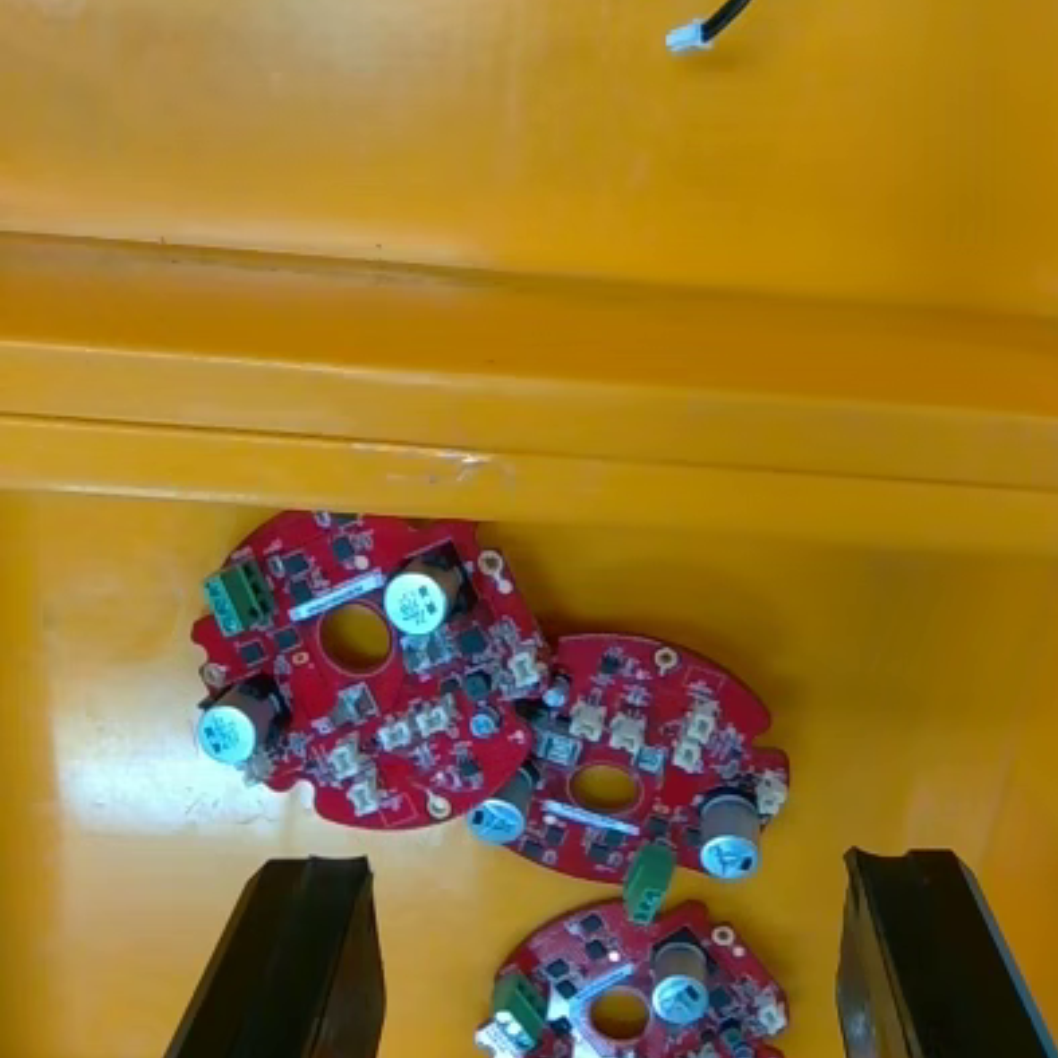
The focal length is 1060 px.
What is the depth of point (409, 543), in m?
0.266
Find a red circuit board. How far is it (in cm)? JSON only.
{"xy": [444, 723], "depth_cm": 26.7}
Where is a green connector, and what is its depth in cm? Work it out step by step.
Pixel: (651, 874)
Edge pixels: (633, 922), (661, 841)
Size in pixels = √((661 - 633)² + (922 - 841)²) = 86 px
True size ≈ 2.3 cm
Depth = focal length × true size / size in pixels = 1060 × 2.3 / 86 = 28.3 cm
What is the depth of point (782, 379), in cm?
20.7
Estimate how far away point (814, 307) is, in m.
0.255
